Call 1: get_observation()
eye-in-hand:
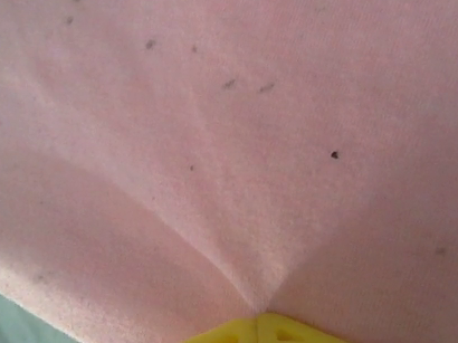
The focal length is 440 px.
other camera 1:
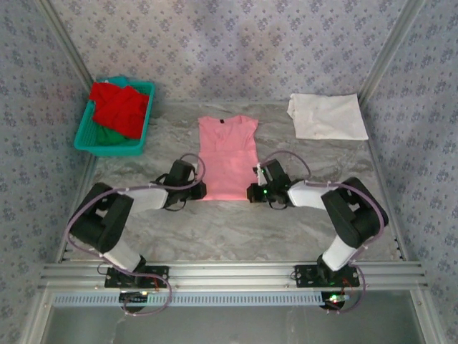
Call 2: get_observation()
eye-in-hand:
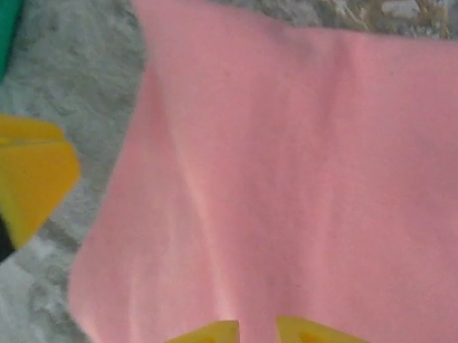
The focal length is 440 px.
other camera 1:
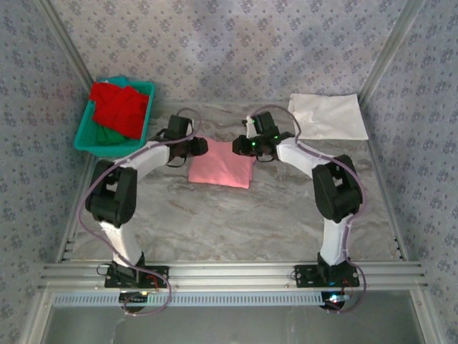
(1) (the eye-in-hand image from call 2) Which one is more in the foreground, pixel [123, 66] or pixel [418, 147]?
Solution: pixel [418, 147]
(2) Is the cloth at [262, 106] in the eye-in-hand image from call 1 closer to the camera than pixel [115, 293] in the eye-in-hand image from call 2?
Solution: Yes
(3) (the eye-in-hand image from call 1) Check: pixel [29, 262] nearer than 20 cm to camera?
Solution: Yes
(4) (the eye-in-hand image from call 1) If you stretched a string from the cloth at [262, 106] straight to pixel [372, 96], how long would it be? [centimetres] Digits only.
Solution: 2.3
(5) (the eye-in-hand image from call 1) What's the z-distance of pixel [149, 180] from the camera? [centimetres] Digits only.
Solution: 10.9
